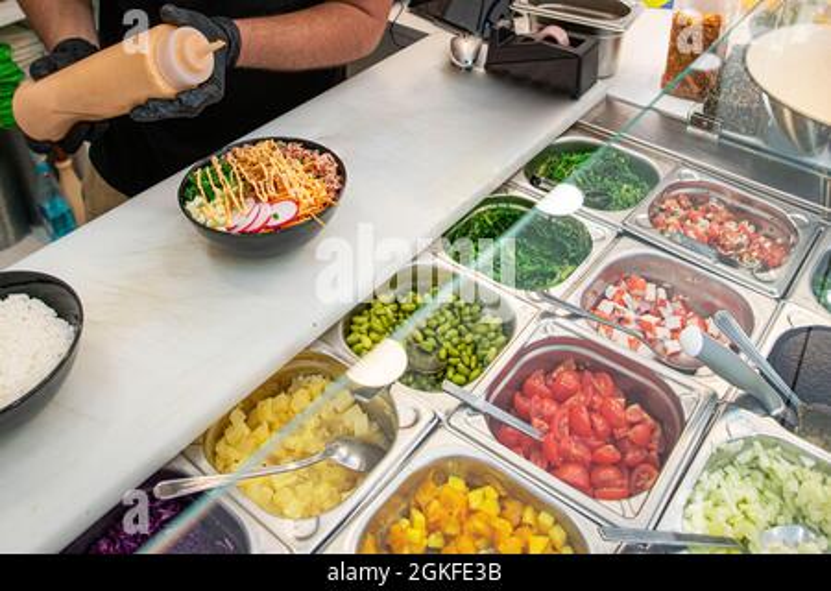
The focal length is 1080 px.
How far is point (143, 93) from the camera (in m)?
0.96
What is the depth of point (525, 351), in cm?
96.6
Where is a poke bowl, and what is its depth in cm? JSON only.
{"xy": [263, 194], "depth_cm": 100.4}
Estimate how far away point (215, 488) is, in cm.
85.2
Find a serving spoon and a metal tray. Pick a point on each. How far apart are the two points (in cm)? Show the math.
Serving spoon: pixel (333, 453), depth ≈ 89.0 cm
Metal tray: pixel (475, 470), depth ≈ 89.4 cm
Offset in the image plane ≈ 11.8 cm
Depth offset = 89.4 - 89.0 = 0.4 cm
Distance = √(offset in the image plane² + depth offset²) = √(11.8² + 0.4²) = 11.8 cm
